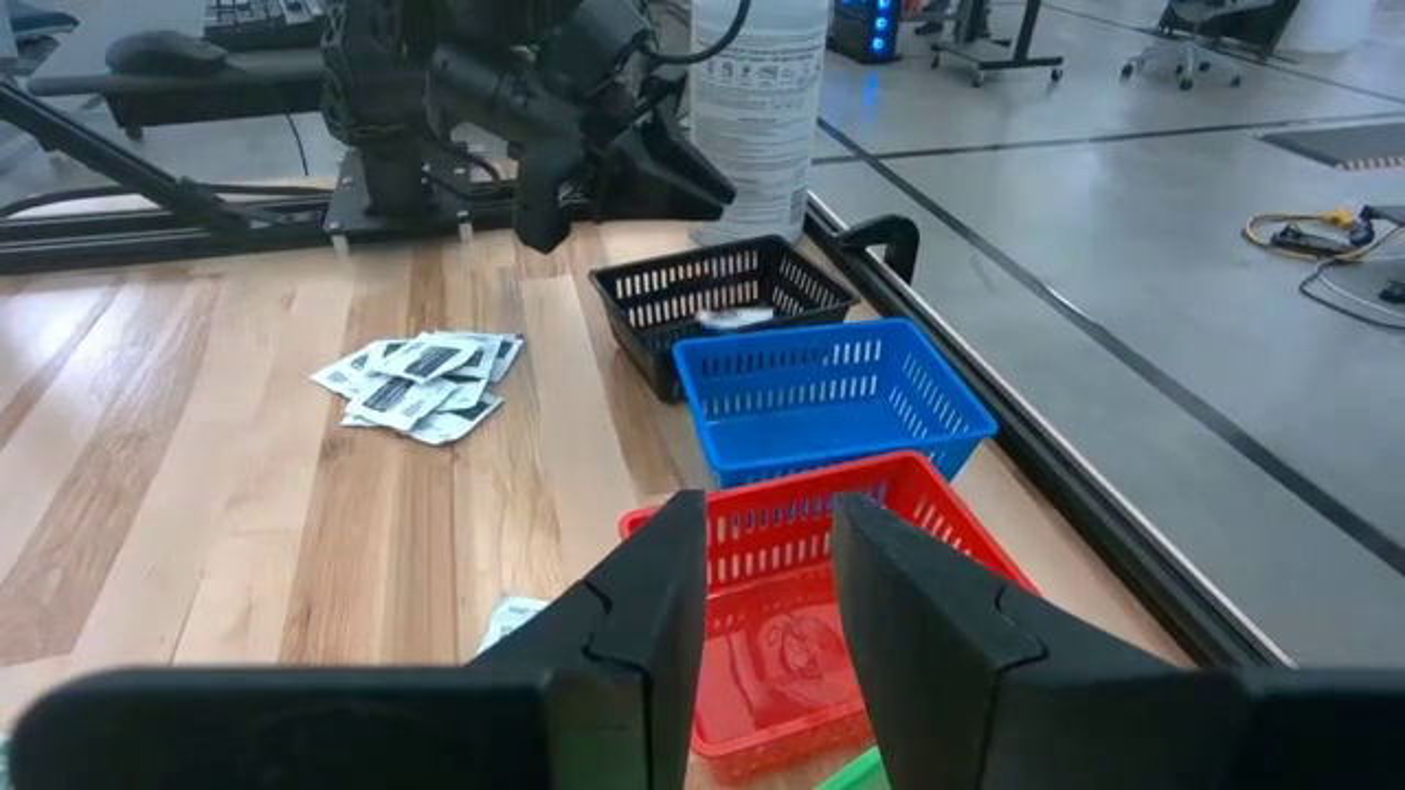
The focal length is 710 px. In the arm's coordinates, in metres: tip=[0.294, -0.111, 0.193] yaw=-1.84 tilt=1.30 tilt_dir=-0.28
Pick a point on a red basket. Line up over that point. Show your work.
Red basket: at (793, 672)
Spot straight below the gripper: below the picture
Gap right in the picture ≈ 0.037 m
Gap up in the picture ≈ 0.105 m
Picture right, in the arm's axes = (cos(yaw), sin(yaw)) = (cos(-1.84), sin(-1.84)) = (-0.266, -0.964)
Picture up, in the arm's axes = (-sin(yaw), cos(yaw)) = (0.964, -0.266)
Move = gap right × picture right + gap up × picture up = 0.037 × (-0.266, -0.964) + 0.105 × (0.964, -0.266) = (0.091, -0.064) m
New position = tip + move = (0.294, -0.111) + (0.091, -0.064) = (0.385, -0.175) m
Length of the move = √(0.091² + (-0.064)²) = 0.111 m
Lined up to begin with (within 0.02 m)? 0.111 ≥ 0.02, so no
